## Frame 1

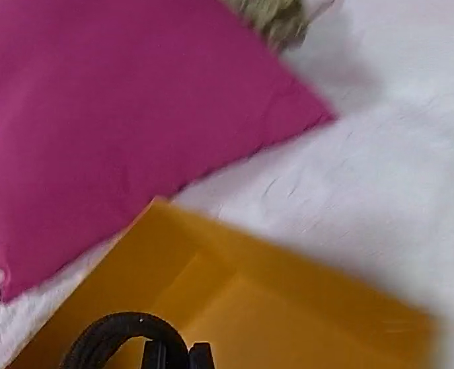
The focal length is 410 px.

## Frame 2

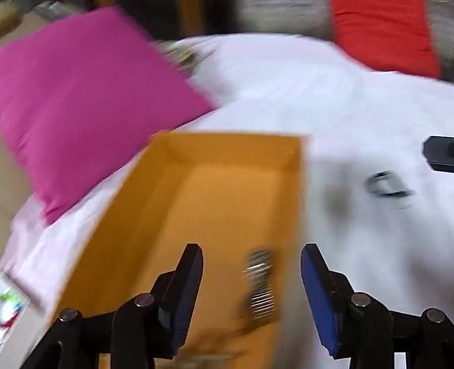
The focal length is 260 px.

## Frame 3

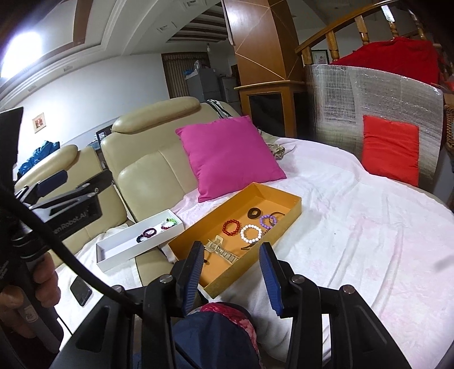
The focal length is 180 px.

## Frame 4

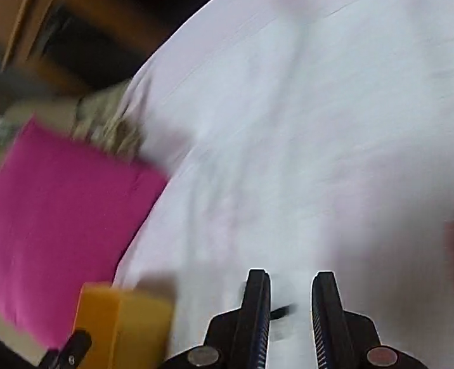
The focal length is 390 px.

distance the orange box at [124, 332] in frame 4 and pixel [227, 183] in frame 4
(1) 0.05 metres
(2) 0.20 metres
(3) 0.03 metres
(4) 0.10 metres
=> (2) 0.20 metres
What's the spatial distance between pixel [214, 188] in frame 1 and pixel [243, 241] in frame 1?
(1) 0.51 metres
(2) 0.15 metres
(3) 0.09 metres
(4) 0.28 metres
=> (2) 0.15 metres
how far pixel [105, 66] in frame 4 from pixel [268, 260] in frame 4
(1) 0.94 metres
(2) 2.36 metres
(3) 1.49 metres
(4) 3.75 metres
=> (1) 0.94 metres
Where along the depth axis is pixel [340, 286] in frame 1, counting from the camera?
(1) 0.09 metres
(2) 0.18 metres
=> (2) 0.18 metres
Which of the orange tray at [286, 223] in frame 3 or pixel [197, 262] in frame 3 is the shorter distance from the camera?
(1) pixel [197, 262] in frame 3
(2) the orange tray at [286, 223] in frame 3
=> (1) pixel [197, 262] in frame 3
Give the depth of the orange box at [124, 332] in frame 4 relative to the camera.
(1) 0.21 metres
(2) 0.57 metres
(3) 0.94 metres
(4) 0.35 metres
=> (4) 0.35 metres
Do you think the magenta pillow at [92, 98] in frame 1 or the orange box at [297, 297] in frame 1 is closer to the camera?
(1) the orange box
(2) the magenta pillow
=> (1) the orange box
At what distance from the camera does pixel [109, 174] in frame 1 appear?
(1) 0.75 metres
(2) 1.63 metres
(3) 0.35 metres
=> (3) 0.35 metres
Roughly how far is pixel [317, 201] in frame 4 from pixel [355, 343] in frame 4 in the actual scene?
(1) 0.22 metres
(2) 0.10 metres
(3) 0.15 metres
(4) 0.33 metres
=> (1) 0.22 metres
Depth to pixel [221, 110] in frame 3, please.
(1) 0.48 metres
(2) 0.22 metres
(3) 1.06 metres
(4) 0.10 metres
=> (3) 1.06 metres
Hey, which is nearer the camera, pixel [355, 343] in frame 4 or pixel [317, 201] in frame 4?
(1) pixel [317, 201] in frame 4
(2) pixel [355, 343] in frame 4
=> (2) pixel [355, 343] in frame 4
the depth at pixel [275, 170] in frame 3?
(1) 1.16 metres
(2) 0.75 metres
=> (2) 0.75 metres
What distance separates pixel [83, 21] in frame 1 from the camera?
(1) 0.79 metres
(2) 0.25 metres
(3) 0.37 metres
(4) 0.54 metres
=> (3) 0.37 metres
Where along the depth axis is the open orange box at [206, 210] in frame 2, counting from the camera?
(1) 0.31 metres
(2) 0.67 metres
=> (1) 0.31 metres
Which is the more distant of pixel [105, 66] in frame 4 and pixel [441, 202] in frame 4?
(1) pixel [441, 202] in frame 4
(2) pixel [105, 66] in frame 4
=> (2) pixel [105, 66] in frame 4
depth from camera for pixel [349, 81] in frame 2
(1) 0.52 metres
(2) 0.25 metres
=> (1) 0.52 metres
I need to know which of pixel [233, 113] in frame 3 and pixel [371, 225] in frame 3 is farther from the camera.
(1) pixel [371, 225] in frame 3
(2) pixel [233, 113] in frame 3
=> (2) pixel [233, 113] in frame 3
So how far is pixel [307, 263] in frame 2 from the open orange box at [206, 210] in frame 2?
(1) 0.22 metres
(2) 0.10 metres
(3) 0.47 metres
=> (1) 0.22 metres
